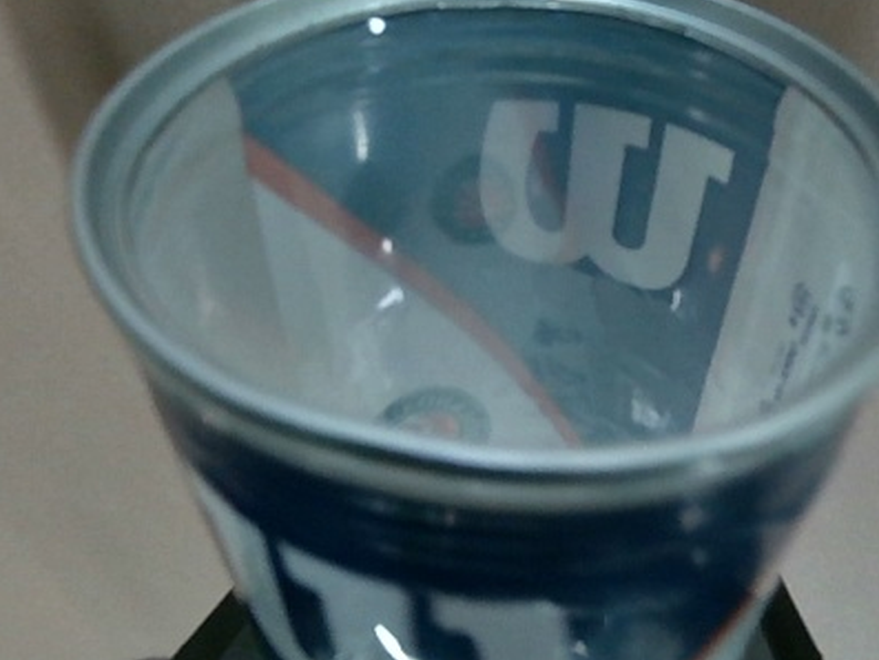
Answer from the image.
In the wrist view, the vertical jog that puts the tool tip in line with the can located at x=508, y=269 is 2.7 inches up.
